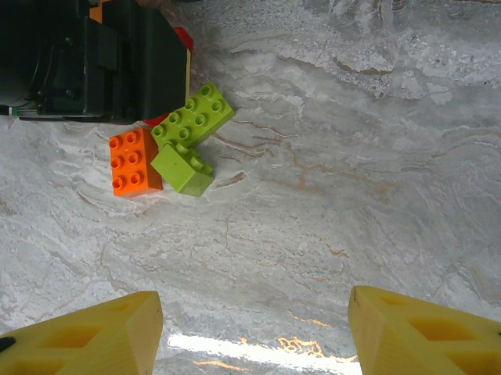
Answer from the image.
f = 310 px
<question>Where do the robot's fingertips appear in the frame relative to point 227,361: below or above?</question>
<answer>In the frame, the robot's fingertips are above point 227,361.</answer>
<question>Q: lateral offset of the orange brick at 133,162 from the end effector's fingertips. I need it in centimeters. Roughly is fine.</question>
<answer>That's 9 centimeters left.</answer>
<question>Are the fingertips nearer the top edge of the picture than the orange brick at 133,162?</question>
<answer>No.</answer>
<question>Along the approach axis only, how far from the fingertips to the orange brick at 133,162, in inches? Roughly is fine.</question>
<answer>Approx. 6 inches.</answer>
